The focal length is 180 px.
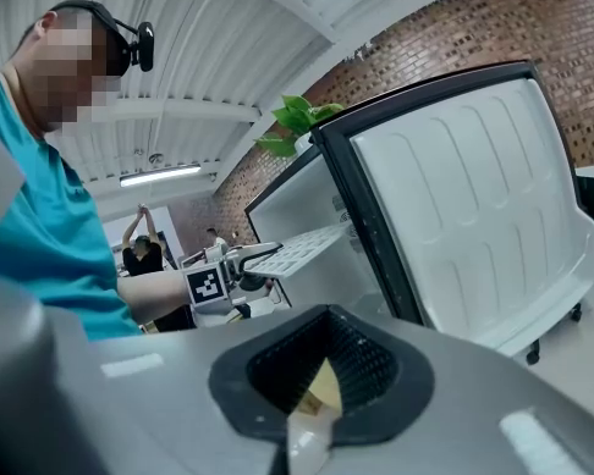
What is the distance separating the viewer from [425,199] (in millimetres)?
184

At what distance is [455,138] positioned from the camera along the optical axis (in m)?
0.15

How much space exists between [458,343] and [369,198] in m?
0.18

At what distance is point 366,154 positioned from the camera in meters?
0.20

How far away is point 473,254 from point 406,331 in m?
0.20

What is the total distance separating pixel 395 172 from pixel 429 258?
118mm

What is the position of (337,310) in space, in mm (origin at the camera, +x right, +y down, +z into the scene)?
(21, 40, 97)

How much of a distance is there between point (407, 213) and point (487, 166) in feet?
0.40

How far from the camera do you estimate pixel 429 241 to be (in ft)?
0.63

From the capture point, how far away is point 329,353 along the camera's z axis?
0.10 meters

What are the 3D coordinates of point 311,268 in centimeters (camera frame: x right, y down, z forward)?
(4.2, 9.4, 56.6)

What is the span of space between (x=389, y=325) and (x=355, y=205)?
0.544ft

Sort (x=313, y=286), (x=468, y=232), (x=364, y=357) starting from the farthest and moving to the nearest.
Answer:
(x=313, y=286) → (x=468, y=232) → (x=364, y=357)

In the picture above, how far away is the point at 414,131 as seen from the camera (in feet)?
0.55

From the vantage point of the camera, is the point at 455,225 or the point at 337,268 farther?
the point at 337,268

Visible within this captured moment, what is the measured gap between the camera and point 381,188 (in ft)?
0.66

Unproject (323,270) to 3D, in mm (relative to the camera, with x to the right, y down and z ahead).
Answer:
(80, 104, 574)

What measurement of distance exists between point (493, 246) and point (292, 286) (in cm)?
49.3

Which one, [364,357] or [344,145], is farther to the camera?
[344,145]

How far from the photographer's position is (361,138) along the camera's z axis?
0.20 meters

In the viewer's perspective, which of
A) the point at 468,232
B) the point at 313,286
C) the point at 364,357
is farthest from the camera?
the point at 313,286

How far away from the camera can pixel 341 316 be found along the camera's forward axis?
90 millimetres

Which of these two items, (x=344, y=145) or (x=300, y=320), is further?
(x=344, y=145)
